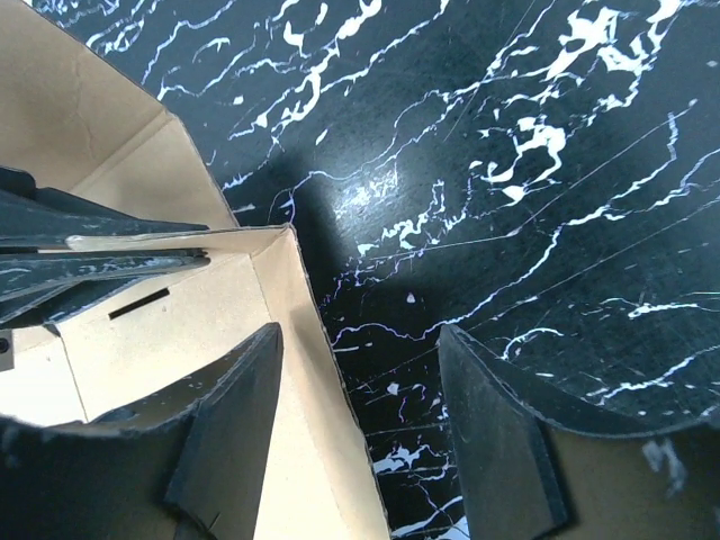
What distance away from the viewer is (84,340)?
0.225 meters

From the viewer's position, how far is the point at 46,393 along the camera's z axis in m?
0.241

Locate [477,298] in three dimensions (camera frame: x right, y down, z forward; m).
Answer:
(0.056, 0.012, 0.220)

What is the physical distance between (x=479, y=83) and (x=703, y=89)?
0.317ft

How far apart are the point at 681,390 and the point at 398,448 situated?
0.135 m

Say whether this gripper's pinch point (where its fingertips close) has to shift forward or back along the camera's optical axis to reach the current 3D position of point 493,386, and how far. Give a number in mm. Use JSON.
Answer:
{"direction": "back", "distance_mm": 60}

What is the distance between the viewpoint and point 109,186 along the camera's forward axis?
0.191 m

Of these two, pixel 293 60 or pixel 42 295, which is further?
pixel 293 60

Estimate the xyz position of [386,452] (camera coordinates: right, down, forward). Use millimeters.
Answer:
(12, 95, 234)

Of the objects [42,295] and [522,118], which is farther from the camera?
[522,118]

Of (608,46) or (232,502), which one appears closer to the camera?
(232,502)

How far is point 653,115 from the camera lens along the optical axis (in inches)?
7.78

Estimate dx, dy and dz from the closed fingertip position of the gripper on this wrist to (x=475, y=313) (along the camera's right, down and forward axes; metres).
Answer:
(0.057, 0.000, 0.071)

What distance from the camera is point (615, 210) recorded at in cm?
20.2

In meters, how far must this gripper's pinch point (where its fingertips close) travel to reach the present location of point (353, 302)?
0.089

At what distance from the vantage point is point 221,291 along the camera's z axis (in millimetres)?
194

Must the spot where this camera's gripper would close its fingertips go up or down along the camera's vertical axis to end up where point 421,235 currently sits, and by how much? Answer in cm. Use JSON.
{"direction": "up", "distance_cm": 4.0}

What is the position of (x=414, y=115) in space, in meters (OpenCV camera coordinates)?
(0.026, -0.083, 0.228)

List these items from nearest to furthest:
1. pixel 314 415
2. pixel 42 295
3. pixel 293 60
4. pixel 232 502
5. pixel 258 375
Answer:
pixel 232 502
pixel 258 375
pixel 42 295
pixel 314 415
pixel 293 60

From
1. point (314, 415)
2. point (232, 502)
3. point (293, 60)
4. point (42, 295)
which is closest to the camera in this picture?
point (232, 502)

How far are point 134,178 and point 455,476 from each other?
0.678ft

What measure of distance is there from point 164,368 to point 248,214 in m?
0.097

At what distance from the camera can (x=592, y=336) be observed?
0.205 metres

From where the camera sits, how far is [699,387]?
19.3cm

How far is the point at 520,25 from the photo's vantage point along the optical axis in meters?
0.213

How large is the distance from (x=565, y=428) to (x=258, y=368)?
0.076m

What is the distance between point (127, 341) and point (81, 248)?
10.1 cm
